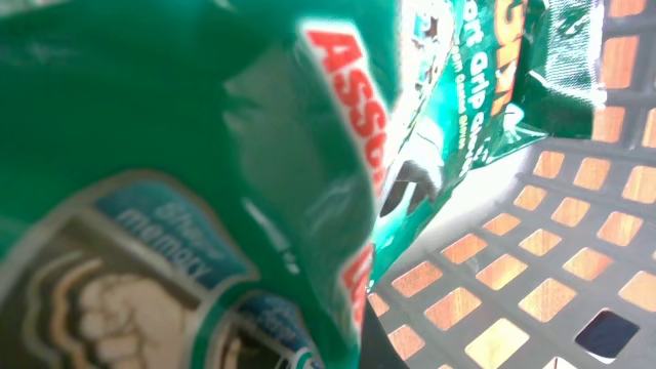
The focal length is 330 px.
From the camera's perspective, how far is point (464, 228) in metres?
0.19

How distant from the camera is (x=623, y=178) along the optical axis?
0.566 ft

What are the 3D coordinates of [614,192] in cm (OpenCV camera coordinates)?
(15.0, 0.4, 17.4)

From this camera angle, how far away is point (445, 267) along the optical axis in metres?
0.17

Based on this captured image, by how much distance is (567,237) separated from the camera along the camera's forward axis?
0.544ft

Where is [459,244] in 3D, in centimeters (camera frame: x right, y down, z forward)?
(7.0, 3.2, 17.7)

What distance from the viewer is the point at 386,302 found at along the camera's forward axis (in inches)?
6.10

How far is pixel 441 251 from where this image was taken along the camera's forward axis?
0.17 m

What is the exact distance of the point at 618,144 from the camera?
0.17 metres

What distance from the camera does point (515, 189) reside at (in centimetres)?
20.1

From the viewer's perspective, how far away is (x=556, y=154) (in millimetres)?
200

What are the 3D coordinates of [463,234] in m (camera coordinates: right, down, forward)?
(0.074, 0.027, 0.183)
